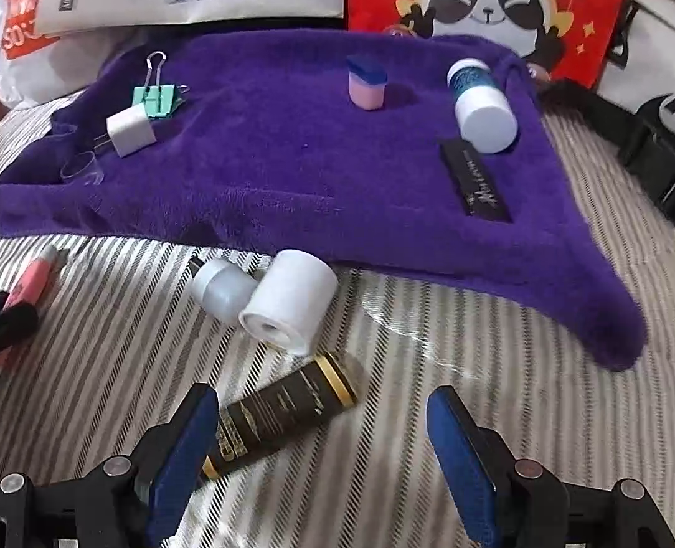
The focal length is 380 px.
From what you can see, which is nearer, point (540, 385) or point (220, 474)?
point (220, 474)

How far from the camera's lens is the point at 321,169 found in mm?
210

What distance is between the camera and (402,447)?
13.0cm

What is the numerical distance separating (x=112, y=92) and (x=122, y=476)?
0.305 meters

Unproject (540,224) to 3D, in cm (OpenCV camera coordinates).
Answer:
(9.7, -2.4, 16.4)

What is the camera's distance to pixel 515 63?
232 millimetres

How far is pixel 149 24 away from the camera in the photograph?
9.60 inches

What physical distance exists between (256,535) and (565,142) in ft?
1.030

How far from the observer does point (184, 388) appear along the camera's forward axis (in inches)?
5.61

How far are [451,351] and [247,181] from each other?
13.9 centimetres

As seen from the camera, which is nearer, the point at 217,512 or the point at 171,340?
the point at 217,512

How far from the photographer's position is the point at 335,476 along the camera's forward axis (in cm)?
12.4

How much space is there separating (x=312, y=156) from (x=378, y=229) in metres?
0.092

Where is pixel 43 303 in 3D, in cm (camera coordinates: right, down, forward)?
(-16.2, 1.4, 16.6)

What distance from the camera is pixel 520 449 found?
12.6cm

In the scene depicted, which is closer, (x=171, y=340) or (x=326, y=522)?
(x=326, y=522)

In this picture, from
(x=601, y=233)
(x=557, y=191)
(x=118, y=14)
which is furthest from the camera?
(x=118, y=14)

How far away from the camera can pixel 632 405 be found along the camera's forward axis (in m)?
0.131

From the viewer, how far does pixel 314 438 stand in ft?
0.432

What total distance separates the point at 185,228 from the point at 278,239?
0.045 m

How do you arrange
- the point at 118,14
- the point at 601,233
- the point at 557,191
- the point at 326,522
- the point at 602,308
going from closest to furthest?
1. the point at 326,522
2. the point at 602,308
3. the point at 557,191
4. the point at 601,233
5. the point at 118,14

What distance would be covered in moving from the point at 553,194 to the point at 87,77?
442 mm

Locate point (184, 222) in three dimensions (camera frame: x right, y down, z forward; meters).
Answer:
(-0.068, -0.023, 0.160)
